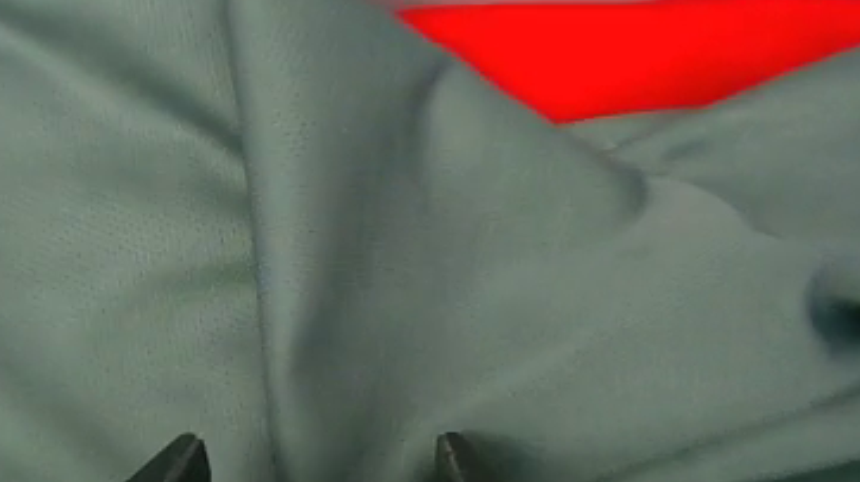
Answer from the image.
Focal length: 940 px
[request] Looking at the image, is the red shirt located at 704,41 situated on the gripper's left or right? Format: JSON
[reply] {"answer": "right"}
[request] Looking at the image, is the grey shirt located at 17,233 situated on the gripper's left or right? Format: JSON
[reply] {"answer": "left"}
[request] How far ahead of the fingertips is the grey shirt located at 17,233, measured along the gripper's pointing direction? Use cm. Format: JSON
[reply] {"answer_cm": 4.2}
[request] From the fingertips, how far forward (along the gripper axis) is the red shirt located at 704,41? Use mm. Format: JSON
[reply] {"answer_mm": 91}
